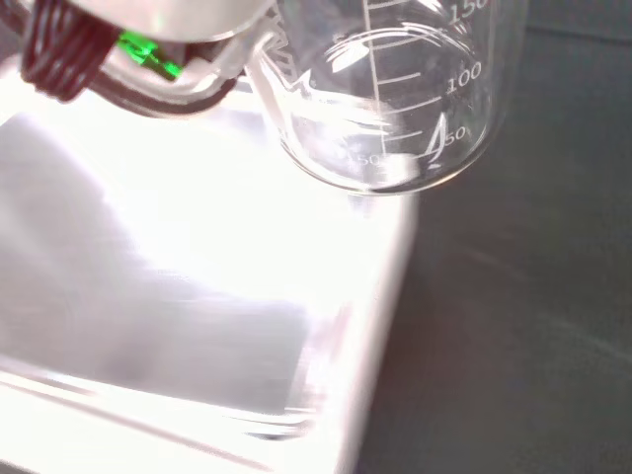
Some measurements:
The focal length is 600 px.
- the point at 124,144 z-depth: 0.369 meters
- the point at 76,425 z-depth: 0.258 meters
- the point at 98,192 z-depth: 0.344 meters
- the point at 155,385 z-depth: 0.268 meters
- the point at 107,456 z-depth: 0.249 meters
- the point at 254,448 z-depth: 0.249 meters
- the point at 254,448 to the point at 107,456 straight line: 0.060 meters
